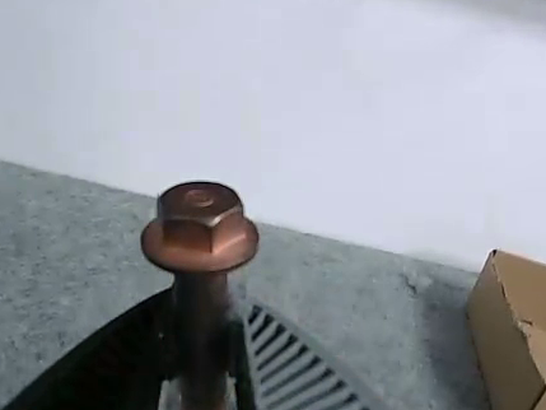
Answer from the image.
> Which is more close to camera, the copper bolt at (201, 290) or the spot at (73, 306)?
That would be the copper bolt at (201, 290).
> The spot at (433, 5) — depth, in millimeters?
I'd say 424 millimeters.
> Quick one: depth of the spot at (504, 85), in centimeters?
About 45.1 centimeters from the camera.
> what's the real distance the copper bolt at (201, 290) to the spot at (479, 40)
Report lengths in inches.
Estimated: 15.2 inches.
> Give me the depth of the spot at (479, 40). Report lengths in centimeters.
Estimated at 43.6 centimeters.
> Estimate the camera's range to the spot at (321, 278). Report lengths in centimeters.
43.4 centimeters, roughly.
